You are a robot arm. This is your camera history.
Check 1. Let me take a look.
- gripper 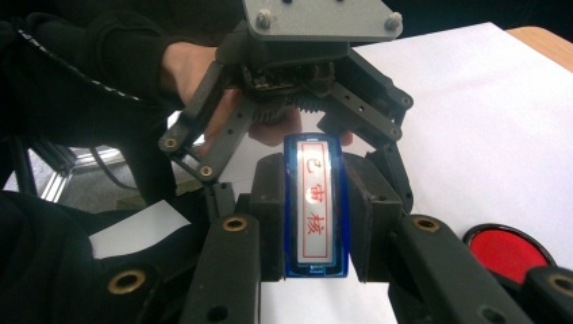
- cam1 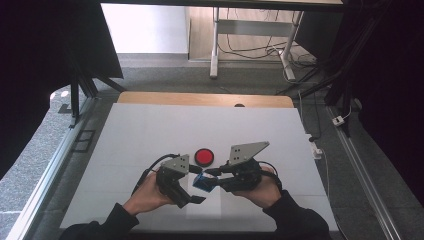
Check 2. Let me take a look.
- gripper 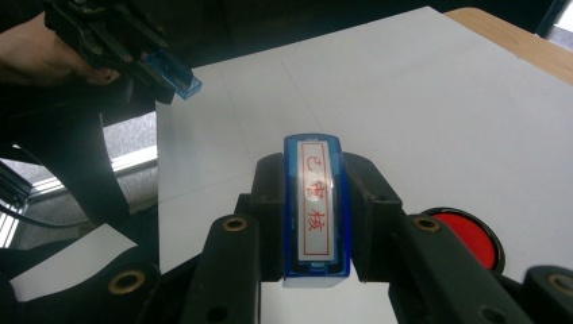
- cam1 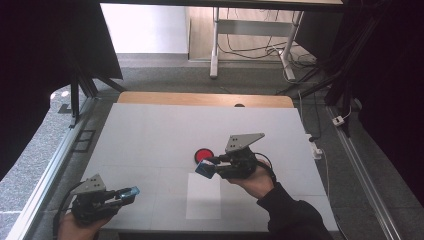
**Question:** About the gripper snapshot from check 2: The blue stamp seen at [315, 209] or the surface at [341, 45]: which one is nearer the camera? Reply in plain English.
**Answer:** Going with the blue stamp seen at [315, 209].

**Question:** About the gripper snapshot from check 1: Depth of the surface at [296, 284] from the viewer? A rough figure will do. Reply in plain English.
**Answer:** About 25 centimetres from the camera.

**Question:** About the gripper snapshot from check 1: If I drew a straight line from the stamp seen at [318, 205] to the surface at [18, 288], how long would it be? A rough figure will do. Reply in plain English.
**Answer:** About 28 centimetres, straight-line.

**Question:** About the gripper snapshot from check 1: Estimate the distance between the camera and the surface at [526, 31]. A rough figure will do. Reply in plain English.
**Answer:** 51 centimetres from the camera.

